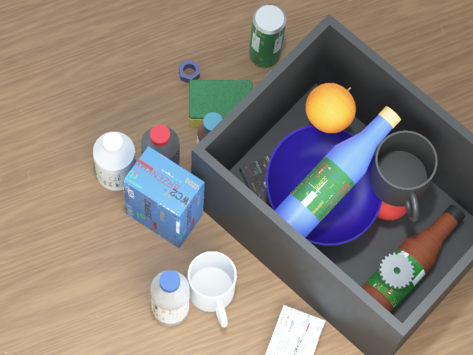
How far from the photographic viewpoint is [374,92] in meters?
2.09

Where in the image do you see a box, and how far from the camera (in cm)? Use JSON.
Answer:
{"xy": [163, 197], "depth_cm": 199.2}

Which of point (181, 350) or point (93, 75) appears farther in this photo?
point (93, 75)

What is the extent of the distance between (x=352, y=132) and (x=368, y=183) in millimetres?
143

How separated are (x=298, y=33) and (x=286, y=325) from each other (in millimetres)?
505

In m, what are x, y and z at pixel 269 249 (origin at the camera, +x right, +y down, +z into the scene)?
(0.049, 0.108, 2.042)

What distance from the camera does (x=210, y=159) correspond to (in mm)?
1950

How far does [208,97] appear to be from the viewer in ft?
7.14

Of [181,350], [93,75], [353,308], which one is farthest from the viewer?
[93,75]

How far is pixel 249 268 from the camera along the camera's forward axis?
212.6cm

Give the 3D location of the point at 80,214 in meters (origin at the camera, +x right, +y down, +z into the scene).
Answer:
(-0.245, 0.059, 2.144)

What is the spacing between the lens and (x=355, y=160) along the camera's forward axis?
6.440 ft

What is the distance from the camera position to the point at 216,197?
2.04m

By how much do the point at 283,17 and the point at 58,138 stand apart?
0.41 metres

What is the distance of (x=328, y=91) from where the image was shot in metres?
2.01

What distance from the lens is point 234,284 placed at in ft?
6.67

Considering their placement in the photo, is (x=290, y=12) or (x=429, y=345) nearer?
(x=429, y=345)

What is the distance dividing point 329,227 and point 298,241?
0.17 meters

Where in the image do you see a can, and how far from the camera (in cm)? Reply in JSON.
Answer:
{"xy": [267, 35], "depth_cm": 212.5}
